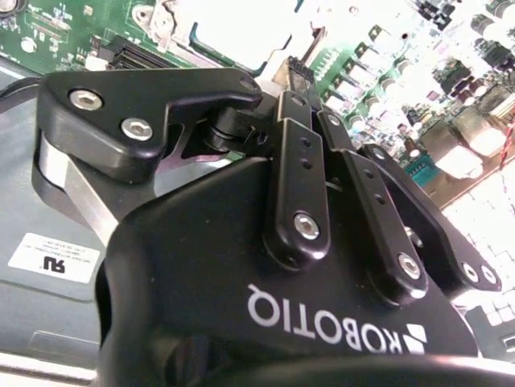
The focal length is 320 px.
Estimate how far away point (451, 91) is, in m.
0.181
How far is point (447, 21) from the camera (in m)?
0.148
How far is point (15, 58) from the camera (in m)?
0.184
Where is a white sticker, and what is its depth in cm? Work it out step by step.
Position in the image: (40, 254)
Edges: (50, 275), (58, 240)
Size in the image = sqrt((58 - 50)^2 + (275 - 240)^2) = 36 px
Actual size ≈ 1.5 cm
Depth = focal length * actual size / size in the image = 320 * 1.5 / 36 = 13.3 cm
